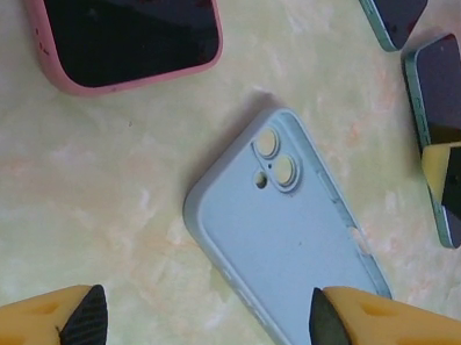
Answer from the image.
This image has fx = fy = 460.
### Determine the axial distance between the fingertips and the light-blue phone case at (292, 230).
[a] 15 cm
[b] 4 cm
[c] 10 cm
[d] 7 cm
[c]

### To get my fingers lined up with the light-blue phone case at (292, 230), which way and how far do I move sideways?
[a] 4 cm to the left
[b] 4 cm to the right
[b]

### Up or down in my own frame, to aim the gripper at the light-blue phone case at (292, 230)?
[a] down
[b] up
[a]

